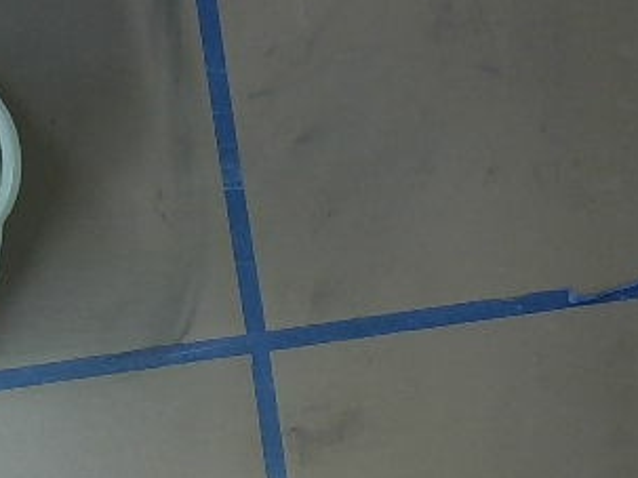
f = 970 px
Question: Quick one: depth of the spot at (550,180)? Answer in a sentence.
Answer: From the viewpoint of this photo, the spot at (550,180) is 47.9 cm away.

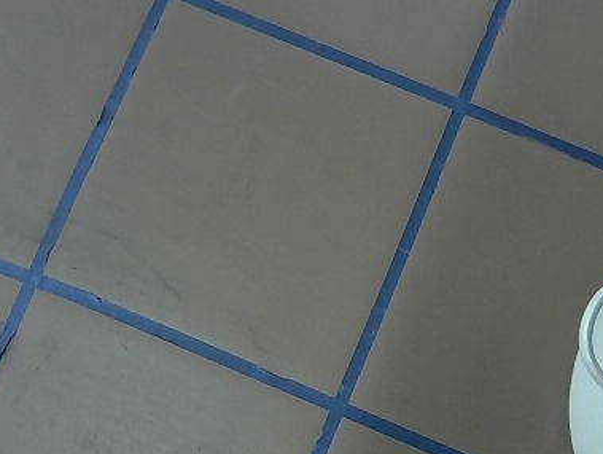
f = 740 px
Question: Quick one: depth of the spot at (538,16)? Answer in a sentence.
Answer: From the viewpoint of this photo, the spot at (538,16) is 55.6 cm away.

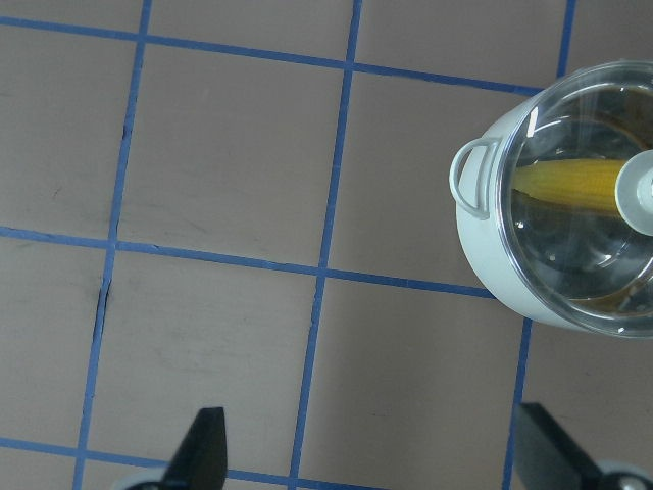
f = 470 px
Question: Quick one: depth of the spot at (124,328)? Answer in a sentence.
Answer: From the viewpoint of this photo, the spot at (124,328) is 53.4 cm away.

